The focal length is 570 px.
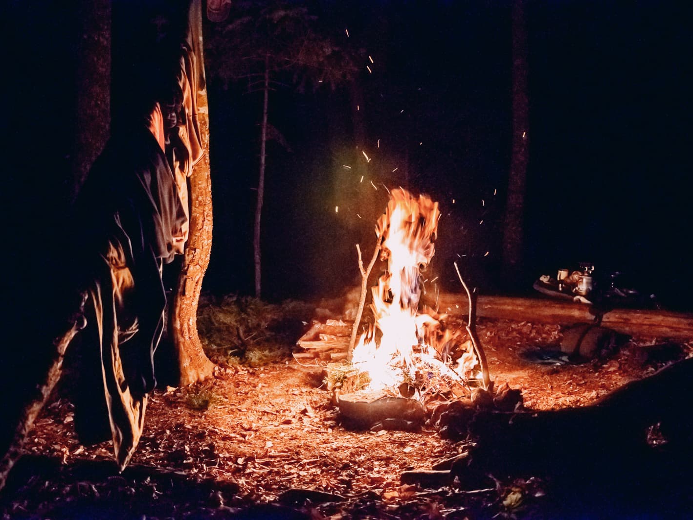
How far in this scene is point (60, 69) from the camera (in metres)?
7.28

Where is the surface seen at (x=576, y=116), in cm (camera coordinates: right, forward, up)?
(551, 1365, 343)

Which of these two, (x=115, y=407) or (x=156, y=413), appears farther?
(x=156, y=413)

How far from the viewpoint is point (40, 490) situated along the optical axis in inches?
182

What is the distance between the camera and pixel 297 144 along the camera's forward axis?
47.0 ft

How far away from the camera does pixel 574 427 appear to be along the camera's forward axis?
488 cm

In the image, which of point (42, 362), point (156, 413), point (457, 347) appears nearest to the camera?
point (42, 362)

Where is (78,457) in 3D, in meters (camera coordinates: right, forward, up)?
(-2.44, 5.31, -1.81)

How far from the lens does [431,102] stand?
13918 mm

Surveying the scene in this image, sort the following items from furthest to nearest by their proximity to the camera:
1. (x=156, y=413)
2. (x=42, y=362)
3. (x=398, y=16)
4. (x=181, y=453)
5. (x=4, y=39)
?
1. (x=398, y=16)
2. (x=4, y=39)
3. (x=156, y=413)
4. (x=181, y=453)
5. (x=42, y=362)

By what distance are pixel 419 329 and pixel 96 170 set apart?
4524 mm

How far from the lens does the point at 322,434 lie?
610 cm

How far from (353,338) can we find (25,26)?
24.1 ft

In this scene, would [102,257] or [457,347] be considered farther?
[457,347]

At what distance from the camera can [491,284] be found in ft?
43.8

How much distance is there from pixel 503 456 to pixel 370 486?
1168 mm

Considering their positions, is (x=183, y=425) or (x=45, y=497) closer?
(x=45, y=497)

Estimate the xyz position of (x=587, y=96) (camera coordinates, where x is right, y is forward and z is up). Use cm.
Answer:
(575, 1356, 389)

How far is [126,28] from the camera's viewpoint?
8403 mm

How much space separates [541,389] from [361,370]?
2.30 meters

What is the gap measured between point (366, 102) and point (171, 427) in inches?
379

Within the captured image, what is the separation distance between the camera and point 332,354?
8.40 metres

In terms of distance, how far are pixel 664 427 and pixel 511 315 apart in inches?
204
